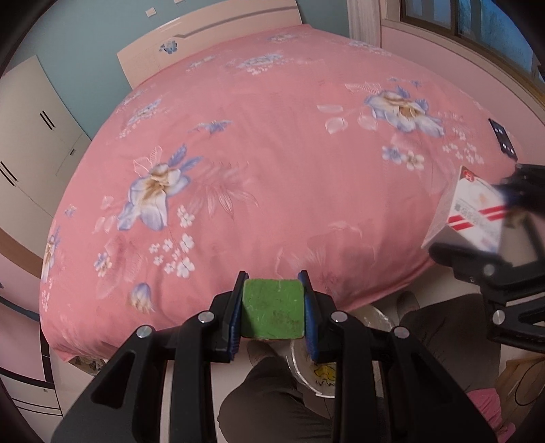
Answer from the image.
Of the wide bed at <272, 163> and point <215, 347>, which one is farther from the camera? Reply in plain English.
Given point <215, 347> and the wide bed at <272, 163>, the farther one from the lens is the wide bed at <272, 163>.

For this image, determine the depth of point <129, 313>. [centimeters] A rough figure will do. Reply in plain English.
In camera coordinates, point <129, 313> has a depth of 26 centimeters.

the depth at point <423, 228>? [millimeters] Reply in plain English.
Looking through the camera, point <423, 228> is about 257 millimeters away.

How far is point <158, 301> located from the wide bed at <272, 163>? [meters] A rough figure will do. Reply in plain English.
The estimated distance from the wide bed at <272, 163> to point <158, 301> is 0.29 meters.

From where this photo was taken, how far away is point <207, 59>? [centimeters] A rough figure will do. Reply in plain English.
Point <207, 59> has a depth from the camera of 107 centimeters.

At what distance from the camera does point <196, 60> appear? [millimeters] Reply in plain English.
Along the camera's viewing axis, point <196, 60> is 1153 millimeters out.

